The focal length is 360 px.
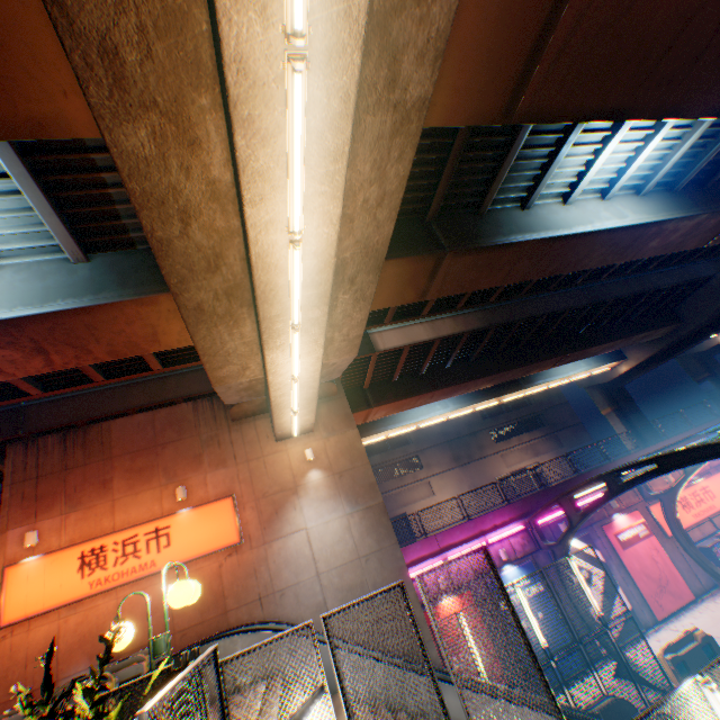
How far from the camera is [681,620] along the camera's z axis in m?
16.7

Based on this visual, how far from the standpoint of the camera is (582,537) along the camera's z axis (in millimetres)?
18344

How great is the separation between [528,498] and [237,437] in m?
15.2

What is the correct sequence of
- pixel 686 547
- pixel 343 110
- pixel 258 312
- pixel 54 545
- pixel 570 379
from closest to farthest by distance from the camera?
pixel 343 110 → pixel 258 312 → pixel 54 545 → pixel 686 547 → pixel 570 379

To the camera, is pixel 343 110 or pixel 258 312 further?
pixel 258 312

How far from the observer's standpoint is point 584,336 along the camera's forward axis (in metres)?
24.6

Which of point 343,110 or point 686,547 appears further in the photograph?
point 686,547

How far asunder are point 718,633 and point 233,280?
2258 cm

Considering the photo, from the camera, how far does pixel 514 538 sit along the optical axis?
1789cm

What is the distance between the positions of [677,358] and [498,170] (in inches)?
1768

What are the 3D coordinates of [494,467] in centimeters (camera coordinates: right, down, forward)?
(1552, 1240, 4156)

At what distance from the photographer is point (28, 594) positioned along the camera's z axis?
35.1 ft

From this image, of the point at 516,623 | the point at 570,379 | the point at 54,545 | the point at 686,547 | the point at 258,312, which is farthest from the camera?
the point at 570,379

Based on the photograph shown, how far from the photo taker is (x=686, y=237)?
47.5 ft

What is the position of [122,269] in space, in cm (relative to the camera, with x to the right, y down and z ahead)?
(-529, -201, 801)

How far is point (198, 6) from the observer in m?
3.68

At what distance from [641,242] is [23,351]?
63.1ft

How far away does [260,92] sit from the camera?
3.96 m

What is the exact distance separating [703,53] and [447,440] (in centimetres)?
3857

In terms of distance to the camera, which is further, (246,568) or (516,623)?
(246,568)

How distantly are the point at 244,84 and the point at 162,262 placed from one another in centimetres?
338

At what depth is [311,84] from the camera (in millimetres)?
4062

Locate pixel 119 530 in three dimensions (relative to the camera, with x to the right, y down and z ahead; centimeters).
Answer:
(-790, 560, 1184)
